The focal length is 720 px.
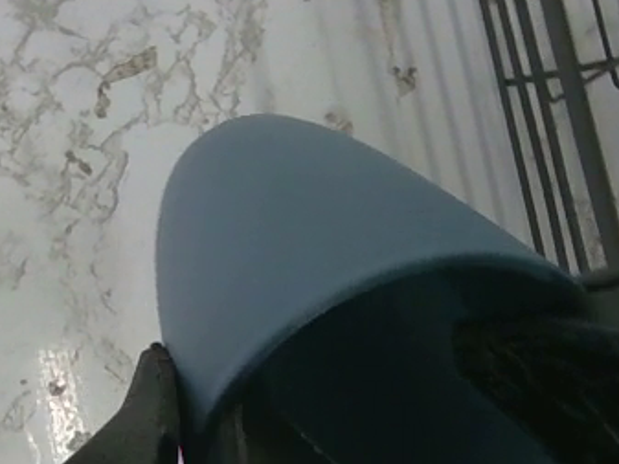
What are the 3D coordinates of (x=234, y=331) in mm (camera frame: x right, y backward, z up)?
(-13, -121, -17)

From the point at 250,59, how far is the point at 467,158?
107 mm

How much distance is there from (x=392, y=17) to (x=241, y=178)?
20.4 centimetres

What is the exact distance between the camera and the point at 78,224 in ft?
1.014

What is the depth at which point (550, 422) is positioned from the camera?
0.453ft

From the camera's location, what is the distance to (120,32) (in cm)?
32.3

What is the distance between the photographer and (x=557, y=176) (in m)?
0.341

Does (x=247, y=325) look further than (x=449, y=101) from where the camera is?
No

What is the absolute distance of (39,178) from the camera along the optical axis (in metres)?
0.309

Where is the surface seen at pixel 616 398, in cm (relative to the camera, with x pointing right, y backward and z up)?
(4.8, -11.8, -2.6)

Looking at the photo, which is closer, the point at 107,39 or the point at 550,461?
the point at 550,461

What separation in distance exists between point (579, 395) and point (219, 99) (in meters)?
0.233

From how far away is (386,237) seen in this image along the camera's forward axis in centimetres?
12.5

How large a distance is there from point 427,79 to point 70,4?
6.47 inches

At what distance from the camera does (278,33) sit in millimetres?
332

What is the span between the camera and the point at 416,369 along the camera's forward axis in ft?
0.582

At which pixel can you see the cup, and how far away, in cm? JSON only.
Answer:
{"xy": [335, 241], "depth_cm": 12.7}

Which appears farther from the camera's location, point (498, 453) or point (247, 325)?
point (498, 453)
